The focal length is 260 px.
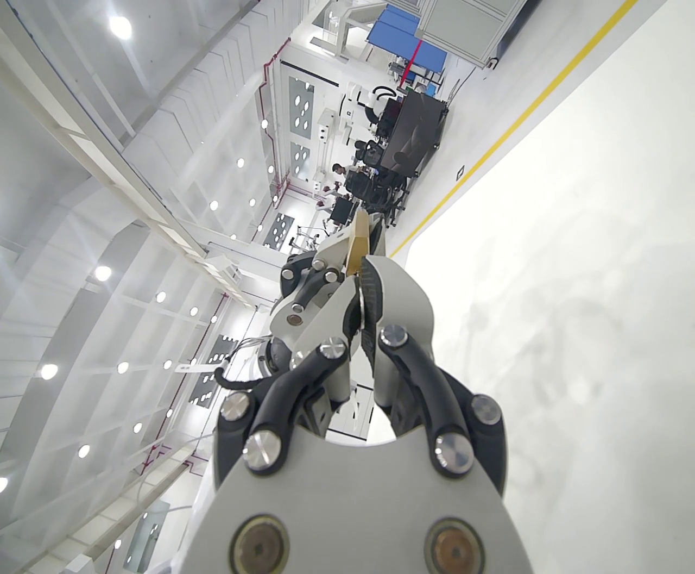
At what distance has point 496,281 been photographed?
30.5cm

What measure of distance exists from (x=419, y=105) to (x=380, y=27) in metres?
3.89

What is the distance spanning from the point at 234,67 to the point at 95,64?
259.4 cm

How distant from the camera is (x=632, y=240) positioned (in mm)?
167

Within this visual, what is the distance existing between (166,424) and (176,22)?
7.82 m

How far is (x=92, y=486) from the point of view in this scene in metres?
3.72

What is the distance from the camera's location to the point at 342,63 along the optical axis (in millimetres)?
6388

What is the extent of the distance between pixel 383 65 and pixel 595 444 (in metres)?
8.21

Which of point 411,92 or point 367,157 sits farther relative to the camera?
point 367,157

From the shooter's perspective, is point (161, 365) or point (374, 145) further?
point (161, 365)

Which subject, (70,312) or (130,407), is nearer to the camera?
(70,312)

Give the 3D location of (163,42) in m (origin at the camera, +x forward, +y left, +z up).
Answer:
(3.494, 2.743, 3.380)

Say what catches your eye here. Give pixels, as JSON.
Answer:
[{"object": "key", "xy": [361, 305]}]

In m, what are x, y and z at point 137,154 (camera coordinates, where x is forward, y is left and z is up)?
(3.350, 2.883, 1.595)

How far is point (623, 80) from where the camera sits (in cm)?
20.5

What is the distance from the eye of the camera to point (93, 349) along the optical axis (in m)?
3.44

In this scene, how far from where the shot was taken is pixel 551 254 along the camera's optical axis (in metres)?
0.24

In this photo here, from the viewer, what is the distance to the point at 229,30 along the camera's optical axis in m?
4.44
